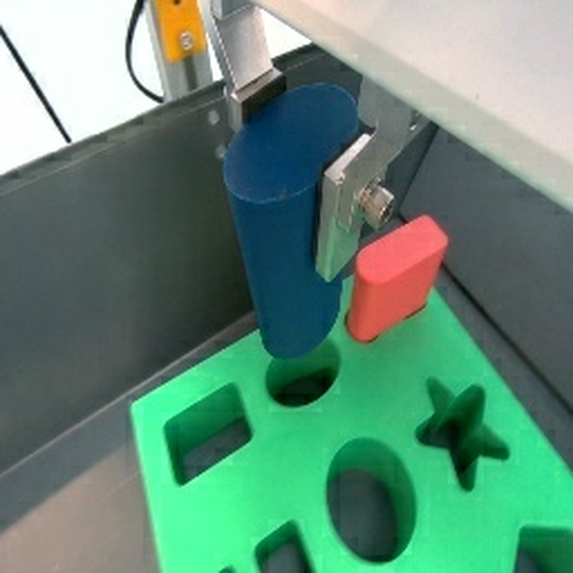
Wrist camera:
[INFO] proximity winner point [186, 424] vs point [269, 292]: point [269, 292]
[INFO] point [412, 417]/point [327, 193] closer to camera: point [327, 193]
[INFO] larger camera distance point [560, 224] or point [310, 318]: point [560, 224]
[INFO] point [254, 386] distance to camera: 9.4 in
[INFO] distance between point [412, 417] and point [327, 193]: 6.3 in
